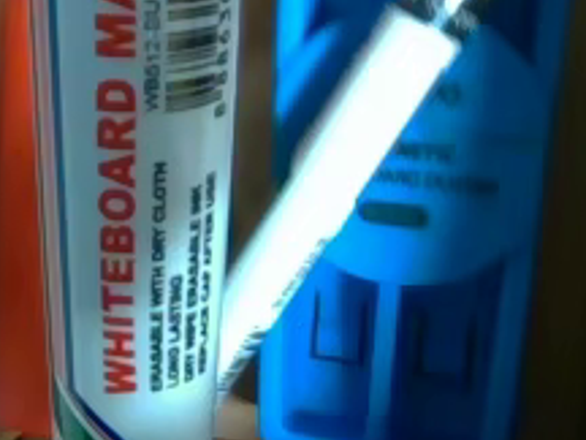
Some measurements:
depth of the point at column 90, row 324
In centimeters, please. 7.0
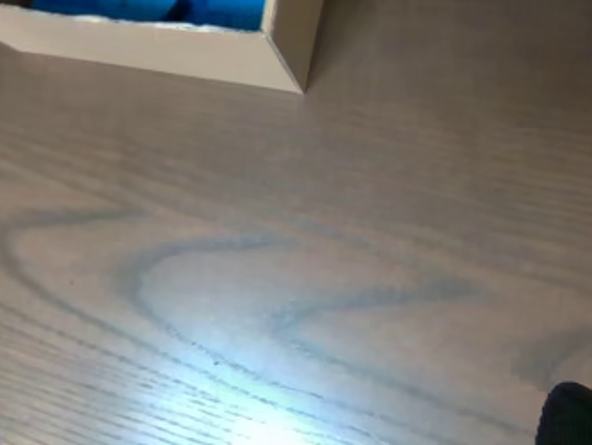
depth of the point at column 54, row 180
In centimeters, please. 35.6
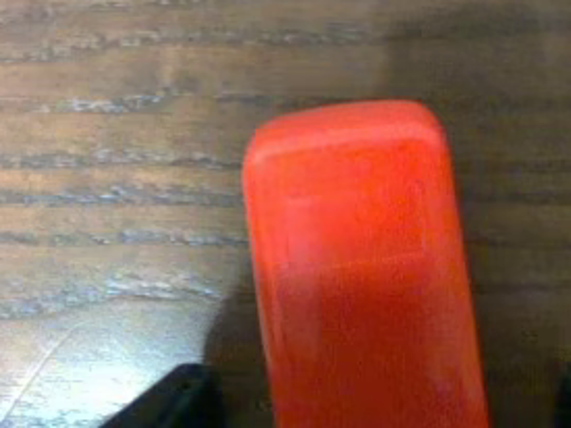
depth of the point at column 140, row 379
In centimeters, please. 10.5
